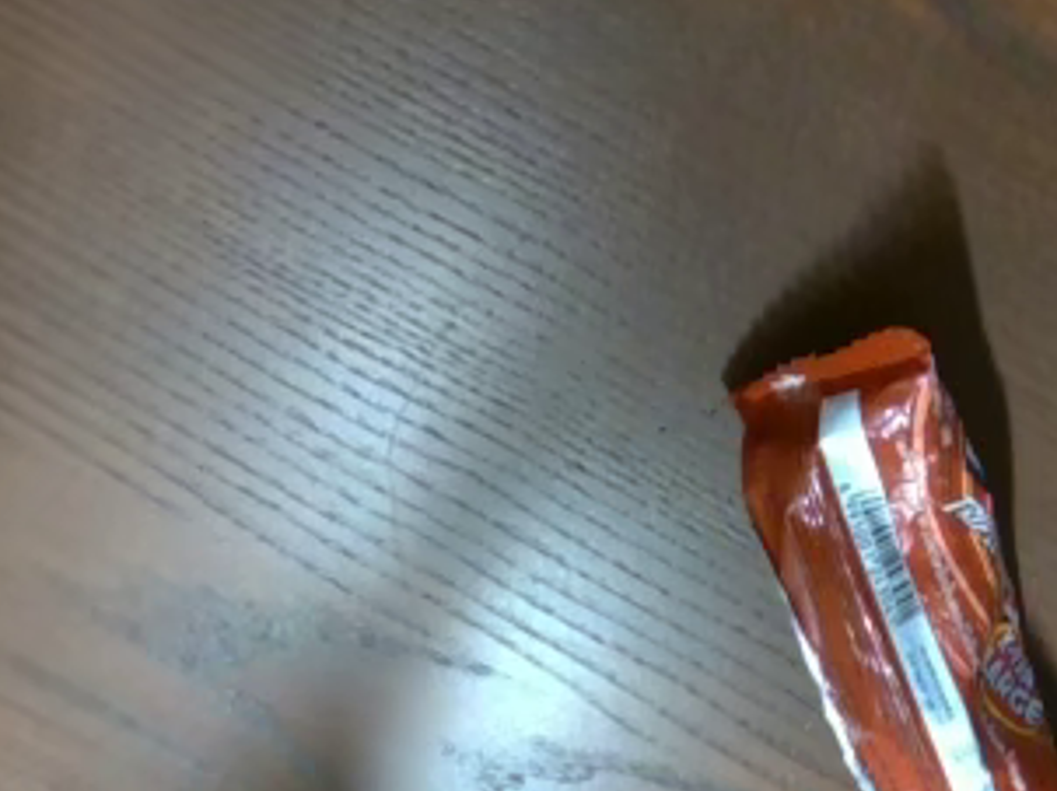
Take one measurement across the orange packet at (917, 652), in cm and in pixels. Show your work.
True size ≈ 4.7 cm
Endpoints: (821, 689), (1021, 613)
Size in pixels = sqrt((1021 - 821)^2 + (689 - 613)^2) = 214 px
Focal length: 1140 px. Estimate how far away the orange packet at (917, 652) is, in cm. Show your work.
Distance from the camera = focal length * true size / size in pixels = 1140 * 4.7 / 214 = 25.0 cm
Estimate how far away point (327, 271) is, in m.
0.258
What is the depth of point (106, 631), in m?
0.316
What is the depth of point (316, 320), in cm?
26.4
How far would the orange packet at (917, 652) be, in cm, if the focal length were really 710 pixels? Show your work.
Distance from the camera = focal length * true size / size in pixels = 710 * 4.7 / 214 = 15.6 cm
